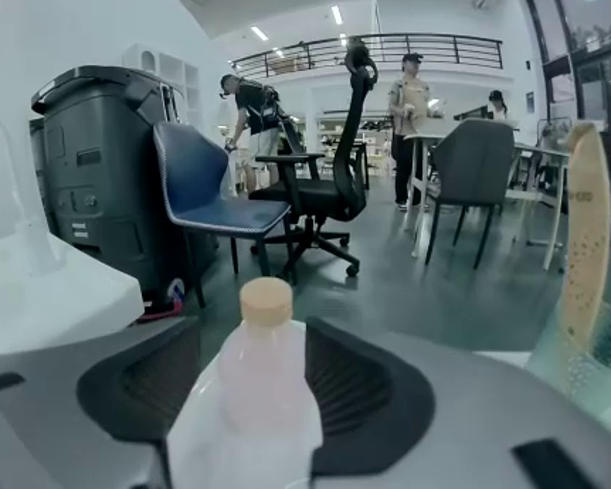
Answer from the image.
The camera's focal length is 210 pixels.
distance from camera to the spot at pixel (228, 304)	92.3 cm
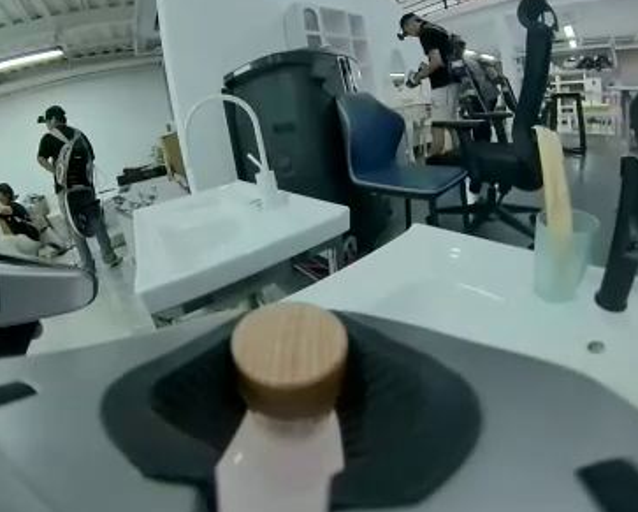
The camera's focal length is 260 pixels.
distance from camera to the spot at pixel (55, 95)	207.1 cm
